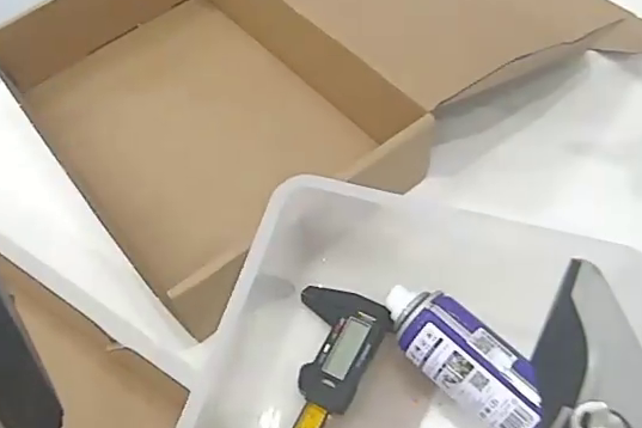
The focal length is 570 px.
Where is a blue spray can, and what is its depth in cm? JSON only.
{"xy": [453, 349], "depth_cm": 31.3}
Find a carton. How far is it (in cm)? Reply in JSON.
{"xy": [310, 29], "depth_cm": 44.1}
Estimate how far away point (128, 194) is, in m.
0.45
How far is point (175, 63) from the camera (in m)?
0.52
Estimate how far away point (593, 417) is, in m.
0.09
